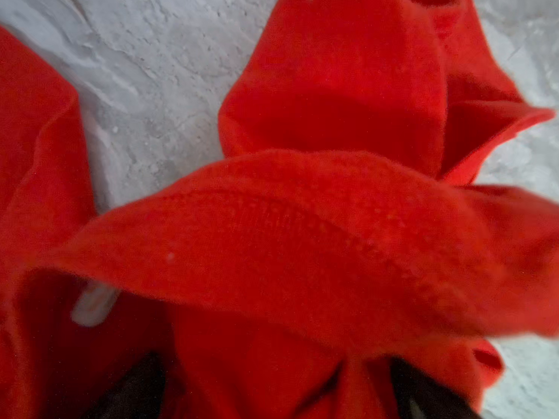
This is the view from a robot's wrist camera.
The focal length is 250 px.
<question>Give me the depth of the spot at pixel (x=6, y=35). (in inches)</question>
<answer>4.4 inches.</answer>
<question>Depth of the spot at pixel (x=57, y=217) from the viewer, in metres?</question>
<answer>0.105 metres.</answer>
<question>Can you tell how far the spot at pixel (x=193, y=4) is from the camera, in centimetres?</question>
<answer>13.0 centimetres.</answer>
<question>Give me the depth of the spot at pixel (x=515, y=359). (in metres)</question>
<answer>0.145 metres.</answer>
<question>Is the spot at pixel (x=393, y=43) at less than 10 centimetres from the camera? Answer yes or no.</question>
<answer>Yes.</answer>
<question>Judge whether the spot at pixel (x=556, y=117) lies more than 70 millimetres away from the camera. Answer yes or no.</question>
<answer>Yes.</answer>
